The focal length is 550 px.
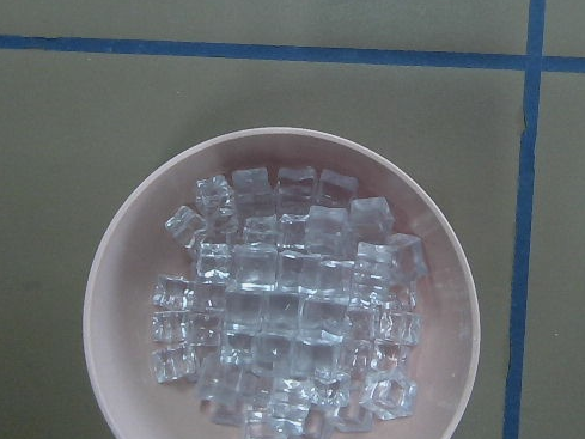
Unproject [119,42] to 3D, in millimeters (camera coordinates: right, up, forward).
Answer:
(-123, 126, 395)

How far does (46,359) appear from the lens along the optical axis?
408mm

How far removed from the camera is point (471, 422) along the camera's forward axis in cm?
36.6

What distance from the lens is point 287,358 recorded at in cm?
33.0

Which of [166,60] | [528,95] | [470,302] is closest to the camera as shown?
[470,302]

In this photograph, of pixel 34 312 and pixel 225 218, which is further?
pixel 34 312

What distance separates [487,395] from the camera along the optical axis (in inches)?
14.33

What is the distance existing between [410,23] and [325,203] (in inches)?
5.54

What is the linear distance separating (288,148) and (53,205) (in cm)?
19.8

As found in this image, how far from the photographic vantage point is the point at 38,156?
405 millimetres

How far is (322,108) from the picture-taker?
0.38 m

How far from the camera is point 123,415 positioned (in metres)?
0.31

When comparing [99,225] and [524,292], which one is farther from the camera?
[99,225]

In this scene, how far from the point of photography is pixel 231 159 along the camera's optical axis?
31.3 cm

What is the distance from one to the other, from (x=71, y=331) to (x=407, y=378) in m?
0.24

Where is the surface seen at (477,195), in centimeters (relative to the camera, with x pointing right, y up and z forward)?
(12.3, 1.6, 36.2)

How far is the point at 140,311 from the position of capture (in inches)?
13.45

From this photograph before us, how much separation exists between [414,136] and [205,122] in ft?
0.48

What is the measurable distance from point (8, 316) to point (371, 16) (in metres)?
0.33

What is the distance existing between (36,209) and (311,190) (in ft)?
0.68

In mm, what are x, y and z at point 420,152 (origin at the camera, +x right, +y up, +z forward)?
(86, 45, 366)

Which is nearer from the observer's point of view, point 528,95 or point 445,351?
point 445,351

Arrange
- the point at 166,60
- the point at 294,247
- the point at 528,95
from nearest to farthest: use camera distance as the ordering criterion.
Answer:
1. the point at 294,247
2. the point at 528,95
3. the point at 166,60
